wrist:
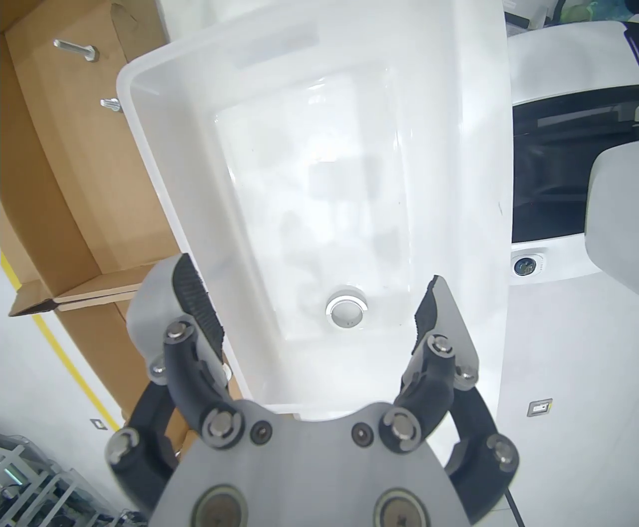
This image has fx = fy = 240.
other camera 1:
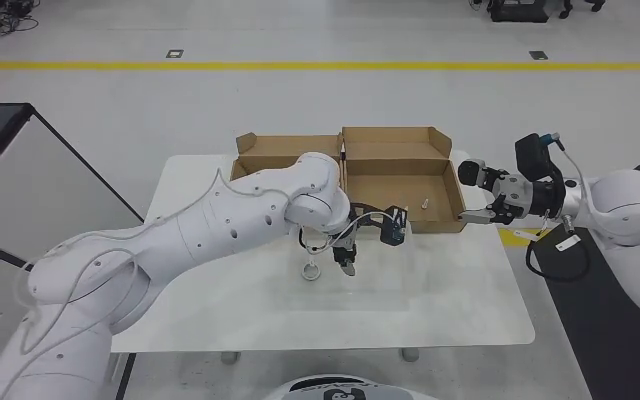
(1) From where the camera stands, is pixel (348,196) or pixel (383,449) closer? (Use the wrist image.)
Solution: Pixel (383,449)
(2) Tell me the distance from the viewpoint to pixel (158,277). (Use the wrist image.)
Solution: ~0.092 m
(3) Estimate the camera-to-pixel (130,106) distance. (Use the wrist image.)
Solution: ~0.144 m
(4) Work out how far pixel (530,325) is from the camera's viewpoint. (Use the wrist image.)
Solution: ~0.925 m
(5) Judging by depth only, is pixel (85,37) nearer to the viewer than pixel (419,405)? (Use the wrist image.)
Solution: No
